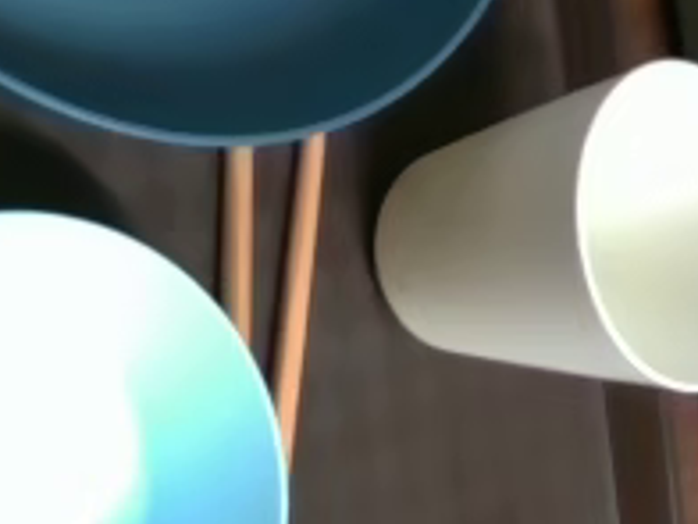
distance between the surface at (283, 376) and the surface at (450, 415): 6 cm
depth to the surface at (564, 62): 38 cm
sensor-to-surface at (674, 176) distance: 30 cm
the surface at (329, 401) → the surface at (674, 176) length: 10 cm
